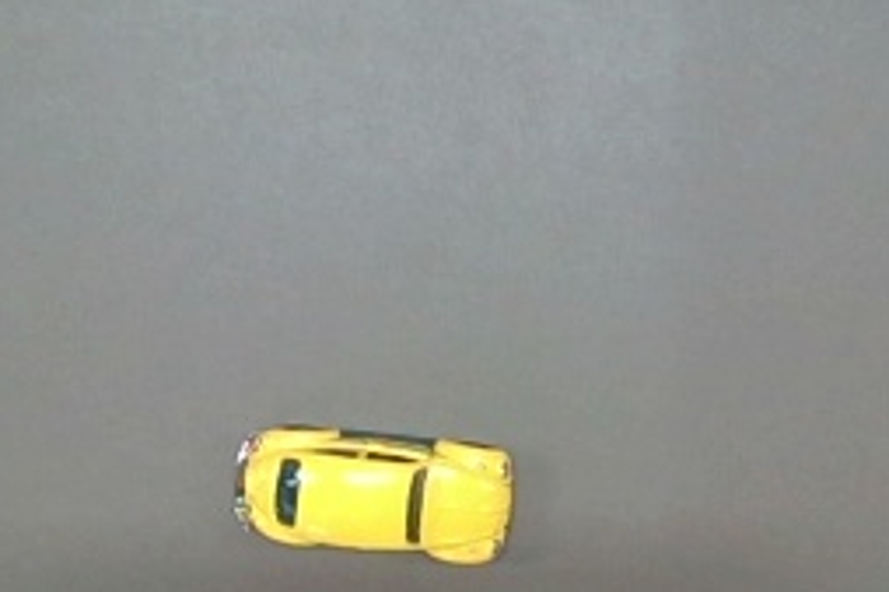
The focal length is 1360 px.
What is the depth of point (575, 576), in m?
0.558
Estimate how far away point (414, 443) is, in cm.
54.1
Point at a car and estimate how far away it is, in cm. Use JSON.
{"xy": [369, 492], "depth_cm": 51.8}
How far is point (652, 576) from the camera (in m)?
0.558
